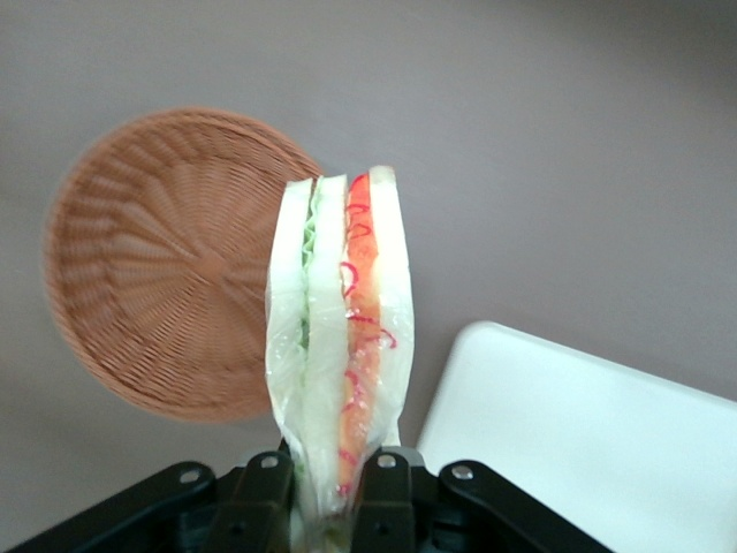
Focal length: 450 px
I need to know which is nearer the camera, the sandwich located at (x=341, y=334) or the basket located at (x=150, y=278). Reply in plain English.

The nearer to the camera, of the sandwich located at (x=341, y=334) and the basket located at (x=150, y=278), is the sandwich.

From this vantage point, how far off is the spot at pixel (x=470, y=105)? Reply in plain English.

The estimated depth of the spot at pixel (x=470, y=105) from the camera is 17.8 inches.

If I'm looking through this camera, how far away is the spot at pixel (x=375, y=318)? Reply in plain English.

The spot at pixel (x=375, y=318) lies at roughly 5.6 inches from the camera.

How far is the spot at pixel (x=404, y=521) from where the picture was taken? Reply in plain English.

The distance from the camera to the spot at pixel (x=404, y=521) comes out to 3.4 inches.

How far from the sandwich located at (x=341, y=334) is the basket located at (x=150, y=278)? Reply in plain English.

The 3D distance between the basket located at (x=150, y=278) and the sandwich located at (x=341, y=334) comes to 15.1 inches.

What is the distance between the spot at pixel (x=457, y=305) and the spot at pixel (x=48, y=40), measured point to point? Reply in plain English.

The Euclidean distance from the spot at pixel (x=457, y=305) to the spot at pixel (x=48, y=40) measures 19.3 inches.

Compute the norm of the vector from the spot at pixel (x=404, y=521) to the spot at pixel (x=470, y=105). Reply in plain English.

The spot at pixel (x=404, y=521) and the spot at pixel (x=470, y=105) are 17.3 inches apart.

